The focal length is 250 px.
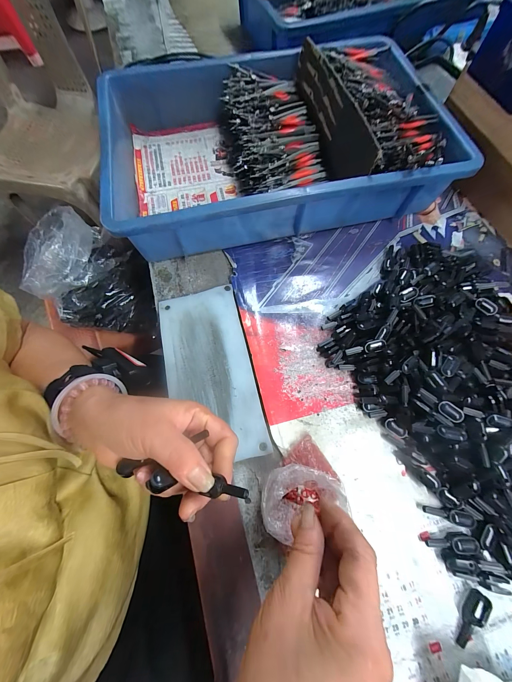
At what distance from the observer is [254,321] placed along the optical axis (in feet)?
1.00

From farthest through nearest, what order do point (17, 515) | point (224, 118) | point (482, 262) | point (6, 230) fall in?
1. point (6, 230)
2. point (224, 118)
3. point (482, 262)
4. point (17, 515)

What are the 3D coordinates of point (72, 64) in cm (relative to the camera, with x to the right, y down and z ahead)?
(-57.4, -86.8, 78.8)

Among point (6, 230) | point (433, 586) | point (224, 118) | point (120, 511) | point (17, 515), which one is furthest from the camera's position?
point (6, 230)

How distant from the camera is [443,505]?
24.0cm

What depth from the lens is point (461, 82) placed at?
0.33 m

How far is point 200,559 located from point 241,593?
1.77 inches

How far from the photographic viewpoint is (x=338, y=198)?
0.957 ft

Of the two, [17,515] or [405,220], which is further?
[405,220]

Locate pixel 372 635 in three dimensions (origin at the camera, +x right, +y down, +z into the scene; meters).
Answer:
(0.059, 0.150, 0.128)

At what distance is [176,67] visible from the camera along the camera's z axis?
0.37 m

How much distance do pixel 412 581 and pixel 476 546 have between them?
2.60 inches

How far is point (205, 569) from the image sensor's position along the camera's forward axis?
0.22 meters

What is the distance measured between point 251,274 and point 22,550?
0.33 meters

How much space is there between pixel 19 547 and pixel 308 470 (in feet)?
0.76

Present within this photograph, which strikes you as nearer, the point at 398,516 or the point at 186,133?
the point at 398,516

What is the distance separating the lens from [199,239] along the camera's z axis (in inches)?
12.10

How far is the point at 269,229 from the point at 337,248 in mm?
99

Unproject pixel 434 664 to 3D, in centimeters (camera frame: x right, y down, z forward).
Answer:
(14.5, 26.3, 20.4)

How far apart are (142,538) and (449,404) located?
0.37m

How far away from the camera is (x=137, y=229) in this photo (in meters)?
0.26

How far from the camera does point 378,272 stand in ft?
1.09

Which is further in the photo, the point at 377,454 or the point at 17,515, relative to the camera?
the point at 377,454
